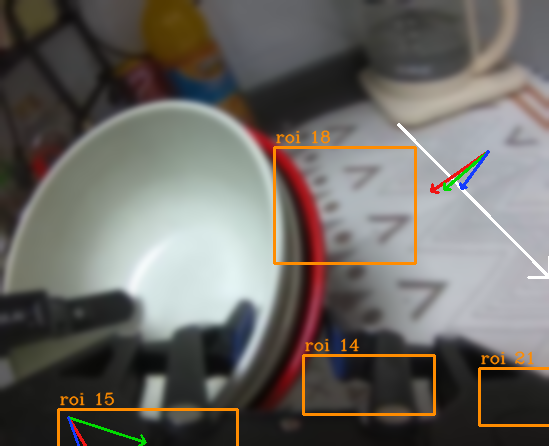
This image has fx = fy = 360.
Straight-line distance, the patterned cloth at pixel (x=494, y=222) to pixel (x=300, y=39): 39.1 cm.
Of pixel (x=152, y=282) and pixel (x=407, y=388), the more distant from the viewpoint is pixel (x=152, y=282).
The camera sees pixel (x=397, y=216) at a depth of 34.1 cm.
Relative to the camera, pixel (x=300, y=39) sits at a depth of 50.0 cm.
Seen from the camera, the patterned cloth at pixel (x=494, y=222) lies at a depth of 29.2 cm.
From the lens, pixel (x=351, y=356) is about 9.1 cm away.
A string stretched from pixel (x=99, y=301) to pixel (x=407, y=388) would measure 13.4 cm.
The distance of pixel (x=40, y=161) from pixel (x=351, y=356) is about 39.3 cm.
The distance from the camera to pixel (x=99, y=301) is 14.5 cm.
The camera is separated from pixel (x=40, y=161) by 33.7 cm.
